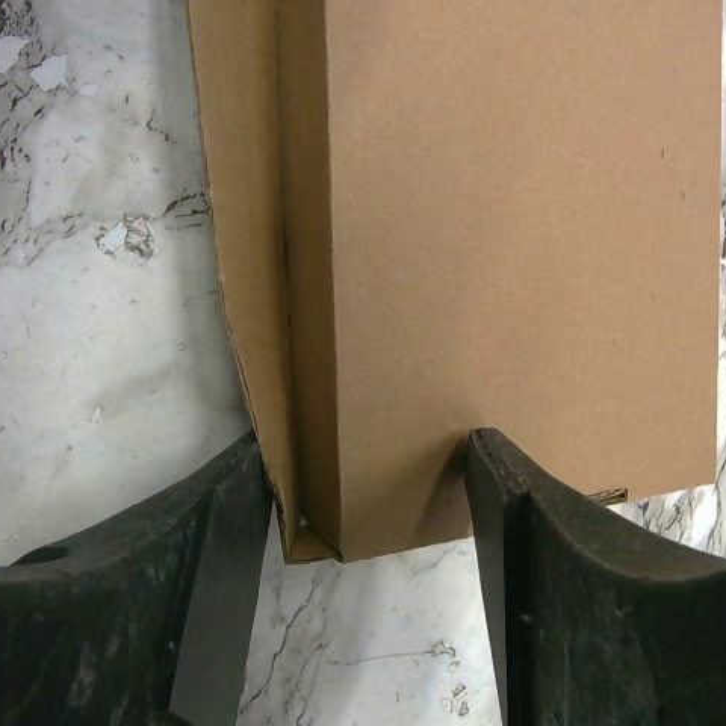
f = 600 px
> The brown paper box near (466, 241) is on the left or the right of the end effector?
Right
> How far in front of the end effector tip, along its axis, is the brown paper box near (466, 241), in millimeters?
34mm
